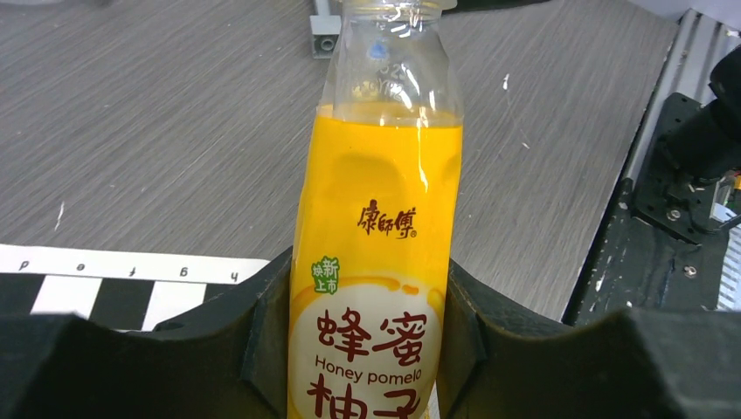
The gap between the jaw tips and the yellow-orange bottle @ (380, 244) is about 6.1 cm.
